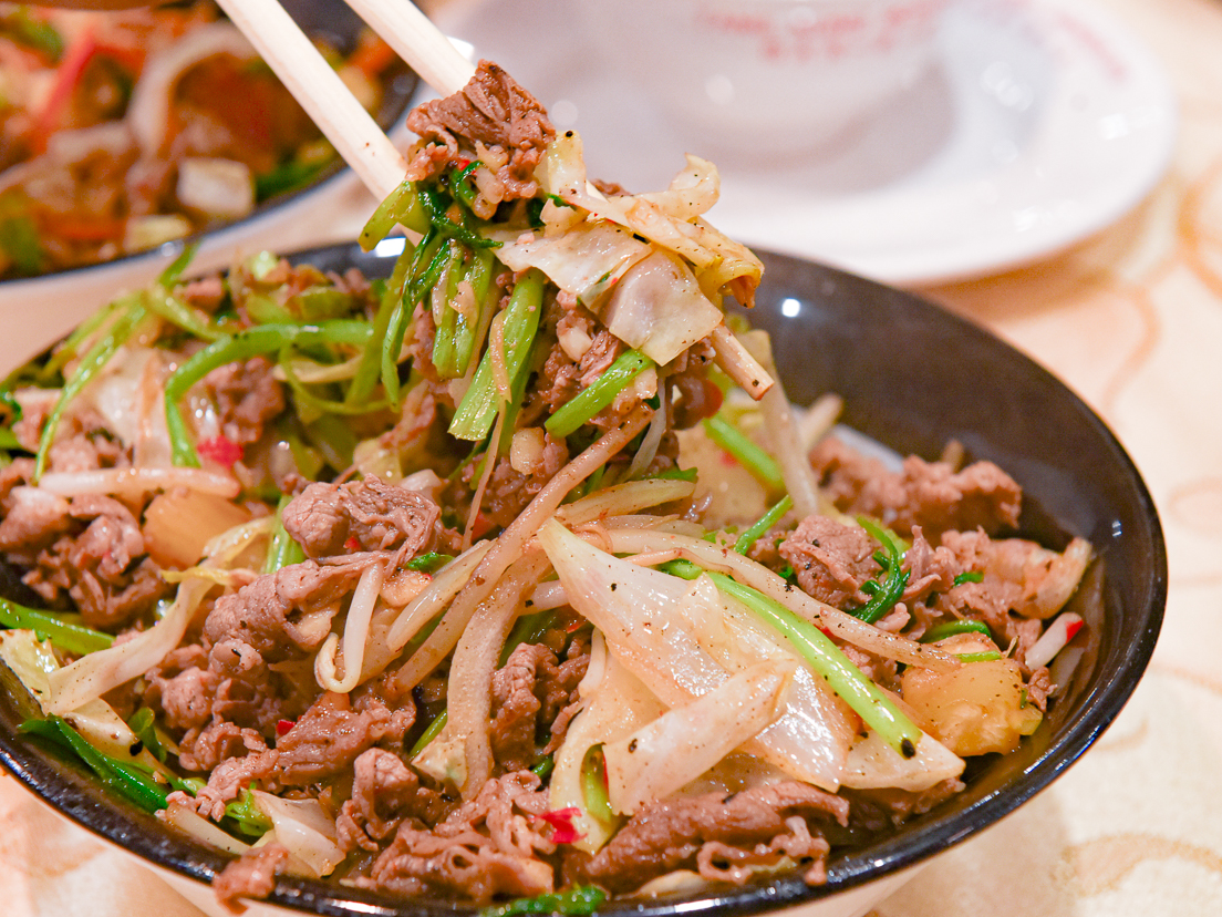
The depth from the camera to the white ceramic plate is 44 cm.
